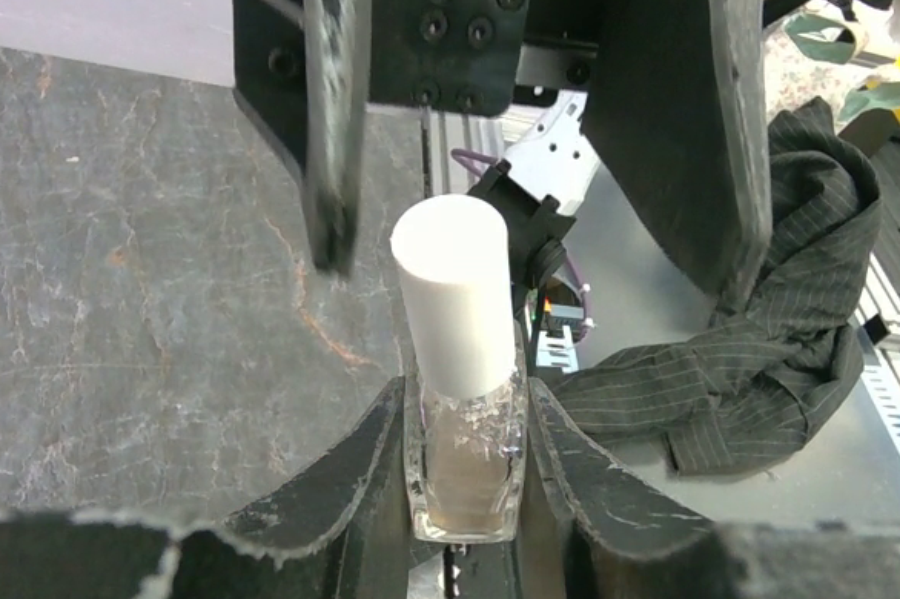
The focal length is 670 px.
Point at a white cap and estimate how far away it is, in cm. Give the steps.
Pixel: (449, 232)
Edges: (404, 301), (508, 292)
Size in pixels = √((508 − 404)² + (301 − 292)²) = 104 px
True size ≈ 1.4 cm
Depth = focal length × true size / size in pixels = 670 × 1.4 / 104 = 9.0 cm
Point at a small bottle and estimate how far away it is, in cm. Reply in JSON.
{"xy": [467, 389], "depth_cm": 10.3}
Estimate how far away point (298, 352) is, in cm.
53.8
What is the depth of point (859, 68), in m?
0.744
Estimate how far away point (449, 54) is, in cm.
14.9
